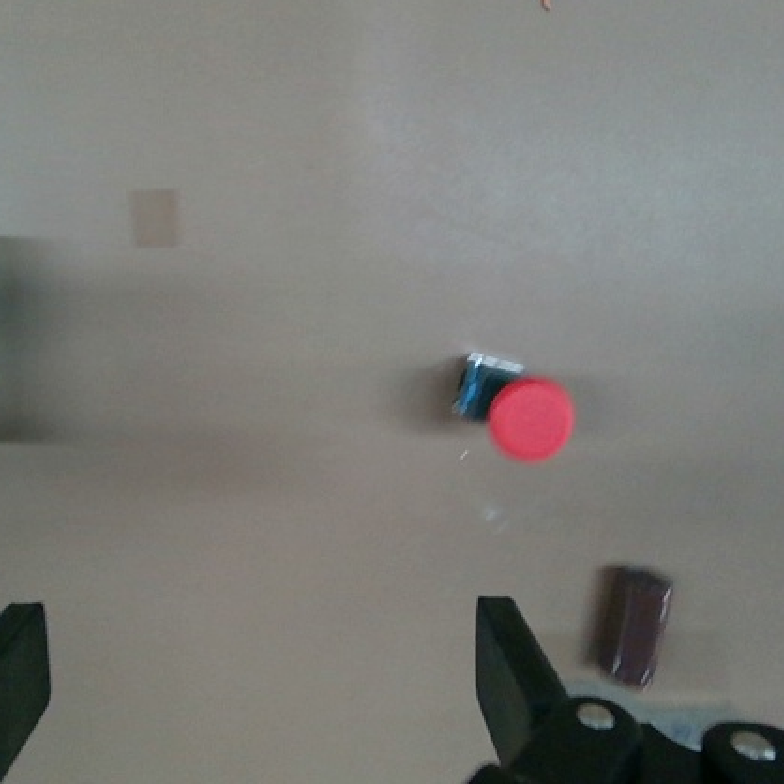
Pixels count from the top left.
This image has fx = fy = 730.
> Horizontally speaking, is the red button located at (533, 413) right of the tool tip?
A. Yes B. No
A. Yes
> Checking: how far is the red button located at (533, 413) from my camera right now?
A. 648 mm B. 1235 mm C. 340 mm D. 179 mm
C. 340 mm
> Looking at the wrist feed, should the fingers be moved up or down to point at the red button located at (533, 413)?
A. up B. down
A. up
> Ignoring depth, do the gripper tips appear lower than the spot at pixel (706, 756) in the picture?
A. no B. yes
A. no
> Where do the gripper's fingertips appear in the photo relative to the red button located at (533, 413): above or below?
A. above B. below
B. below
